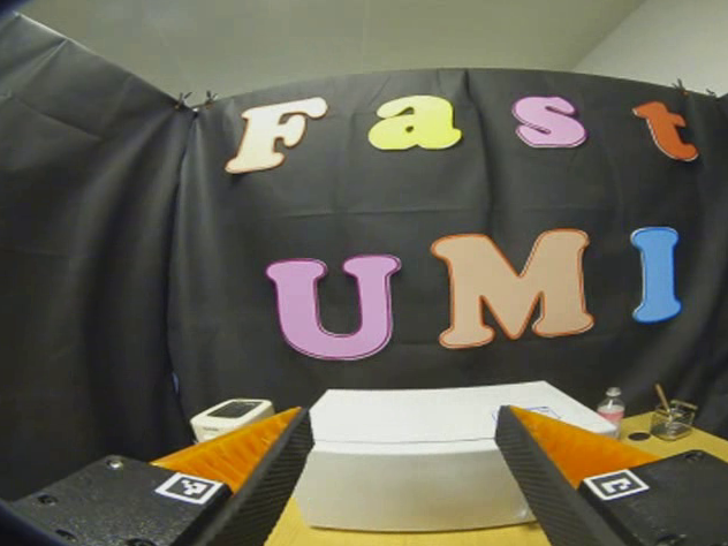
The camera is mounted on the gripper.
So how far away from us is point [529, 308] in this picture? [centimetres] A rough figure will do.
73
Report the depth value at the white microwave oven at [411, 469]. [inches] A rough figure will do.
14
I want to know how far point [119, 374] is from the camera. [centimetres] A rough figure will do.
69
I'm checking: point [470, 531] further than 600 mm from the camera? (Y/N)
N.
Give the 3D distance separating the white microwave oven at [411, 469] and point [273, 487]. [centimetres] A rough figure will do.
33
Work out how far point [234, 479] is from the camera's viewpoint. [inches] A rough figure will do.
3
